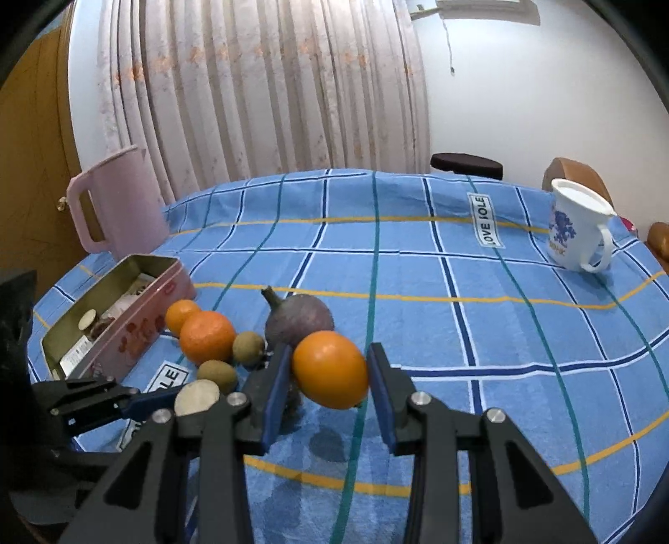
Which is nearer in depth, the blue checked tablecloth seen at column 418, row 272 or the surface at column 416, row 113? The blue checked tablecloth seen at column 418, row 272 is closer to the camera.
camera to the surface at column 286, row 340 distance pls I'd estimate 16.0 cm.
What's the 3D distance the blue checked tablecloth seen at column 418, row 272 to the surface at column 446, row 155? 207.7 cm
So how far away from us is the surface at column 219, row 277 in this picture? The depth is 28.8 cm.
